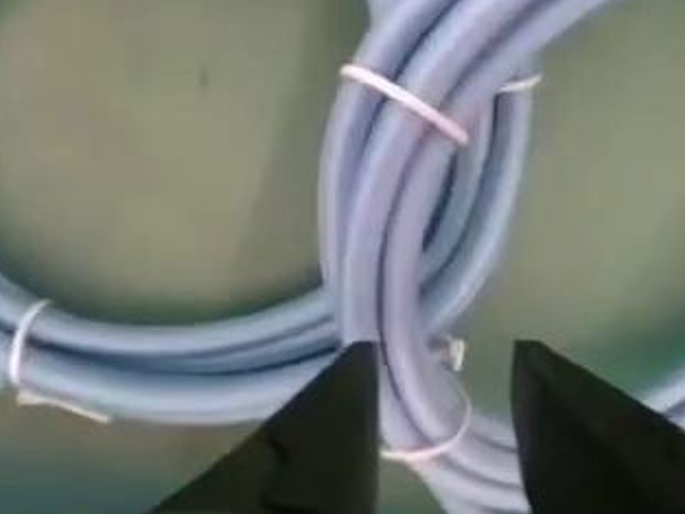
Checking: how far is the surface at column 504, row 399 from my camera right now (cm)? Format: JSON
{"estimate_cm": 18.6}
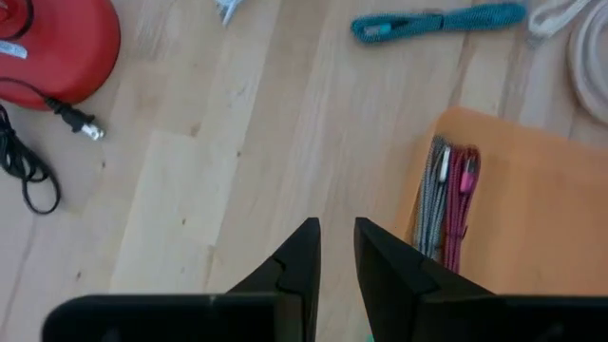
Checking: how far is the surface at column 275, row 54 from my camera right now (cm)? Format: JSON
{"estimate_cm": 31.1}
